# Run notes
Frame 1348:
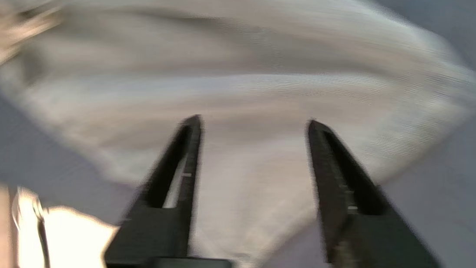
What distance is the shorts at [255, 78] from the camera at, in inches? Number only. 10.1
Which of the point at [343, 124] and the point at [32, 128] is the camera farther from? point at [32, 128]
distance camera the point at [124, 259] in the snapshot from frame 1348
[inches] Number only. 2.4
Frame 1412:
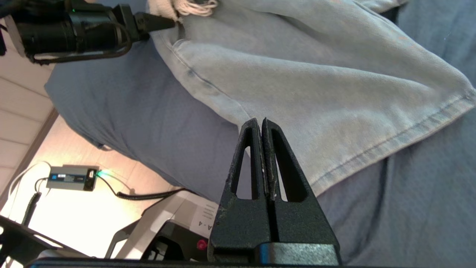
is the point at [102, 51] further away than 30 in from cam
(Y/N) N
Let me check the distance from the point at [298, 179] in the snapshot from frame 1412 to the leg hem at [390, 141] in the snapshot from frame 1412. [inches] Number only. 11.3
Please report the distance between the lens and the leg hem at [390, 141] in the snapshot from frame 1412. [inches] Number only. 12.5
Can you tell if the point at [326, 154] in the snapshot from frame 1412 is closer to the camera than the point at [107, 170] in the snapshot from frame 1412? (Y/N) Y
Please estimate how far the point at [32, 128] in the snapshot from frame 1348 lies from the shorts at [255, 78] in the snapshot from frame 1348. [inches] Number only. 12.4
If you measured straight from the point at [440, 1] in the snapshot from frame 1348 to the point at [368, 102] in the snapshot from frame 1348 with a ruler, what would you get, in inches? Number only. 3.5
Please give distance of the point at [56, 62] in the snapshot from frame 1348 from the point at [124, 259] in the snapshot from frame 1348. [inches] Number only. 13.5
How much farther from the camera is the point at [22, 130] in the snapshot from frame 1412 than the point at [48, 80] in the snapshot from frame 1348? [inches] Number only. 41.1
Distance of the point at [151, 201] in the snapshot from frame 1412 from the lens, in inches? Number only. 42.7
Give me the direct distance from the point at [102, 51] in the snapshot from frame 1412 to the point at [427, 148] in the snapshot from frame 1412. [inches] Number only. 18.6
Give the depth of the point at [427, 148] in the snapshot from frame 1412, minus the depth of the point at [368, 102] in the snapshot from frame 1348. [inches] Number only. 3.0
